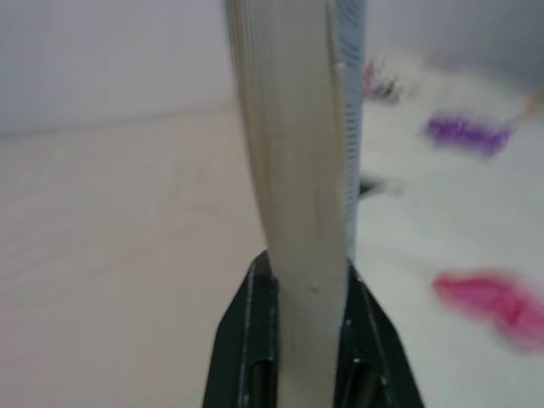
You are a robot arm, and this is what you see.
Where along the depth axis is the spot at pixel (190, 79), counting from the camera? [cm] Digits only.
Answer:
83.0
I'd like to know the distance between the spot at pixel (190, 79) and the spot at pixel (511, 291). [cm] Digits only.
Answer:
77.8
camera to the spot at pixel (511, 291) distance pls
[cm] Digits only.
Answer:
25.1
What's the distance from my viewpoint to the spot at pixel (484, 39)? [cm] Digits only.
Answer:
85.3
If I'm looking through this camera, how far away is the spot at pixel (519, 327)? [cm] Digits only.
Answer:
23.1
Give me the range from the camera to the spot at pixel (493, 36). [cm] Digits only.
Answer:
85.2
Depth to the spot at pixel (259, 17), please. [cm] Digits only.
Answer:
6.8
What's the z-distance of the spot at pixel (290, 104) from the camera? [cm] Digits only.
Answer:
7.1
